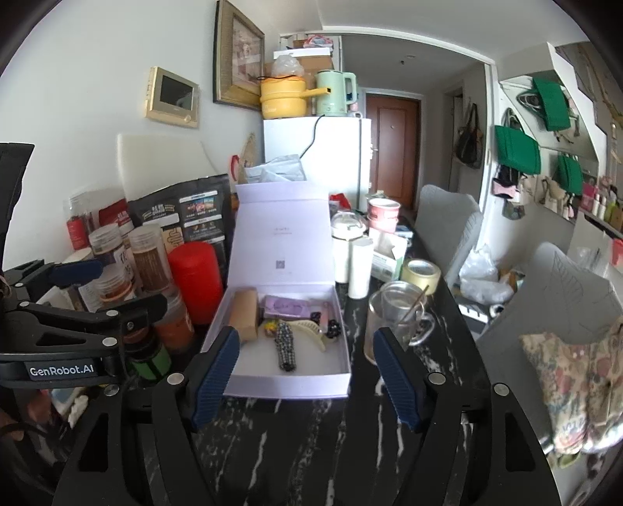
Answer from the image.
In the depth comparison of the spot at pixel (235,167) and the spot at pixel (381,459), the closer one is the spot at pixel (381,459).
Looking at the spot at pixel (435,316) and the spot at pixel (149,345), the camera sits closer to the spot at pixel (149,345).
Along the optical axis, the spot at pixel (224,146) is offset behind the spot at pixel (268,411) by 537 mm.
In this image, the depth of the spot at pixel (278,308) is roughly 462 mm.
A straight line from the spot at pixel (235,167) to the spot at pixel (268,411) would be 934 mm long.
